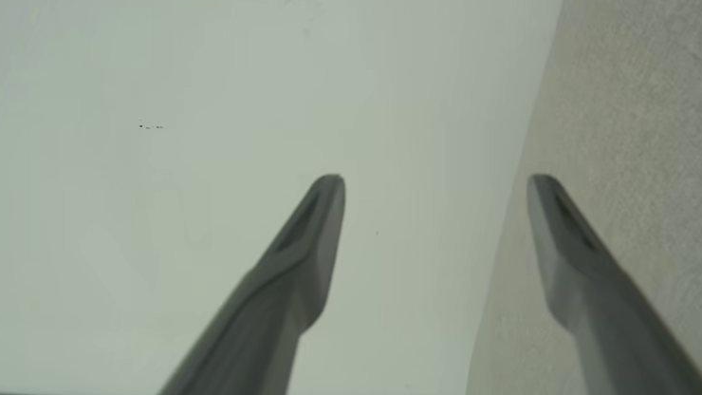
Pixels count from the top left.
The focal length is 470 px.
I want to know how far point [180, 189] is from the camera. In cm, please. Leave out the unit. 82.7
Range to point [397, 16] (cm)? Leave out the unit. 58.8
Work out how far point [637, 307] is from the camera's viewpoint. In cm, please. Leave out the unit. 6.6
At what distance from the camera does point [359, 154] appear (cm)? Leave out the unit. 73.5
